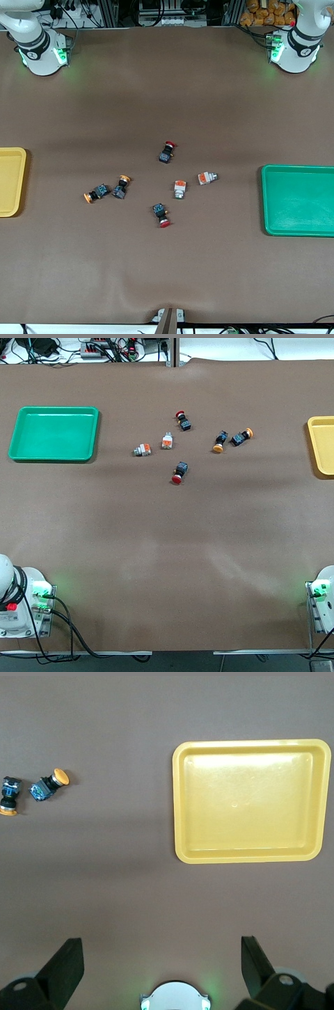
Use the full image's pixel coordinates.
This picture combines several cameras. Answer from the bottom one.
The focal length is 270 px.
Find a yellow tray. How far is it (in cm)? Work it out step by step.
Pixel: (251, 801)
Opposite edges: (173, 803), (326, 799)
Span in the image = √((326 − 173)² + (803 − 799)²) = 153 px
True span ≈ 33.3 cm
Distance = focal length × true span ÷ span in the image = 270 × 33.3 ÷ 153 = 58.8 cm
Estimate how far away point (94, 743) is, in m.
0.579
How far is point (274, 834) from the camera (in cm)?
62.7
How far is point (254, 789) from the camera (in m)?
0.602
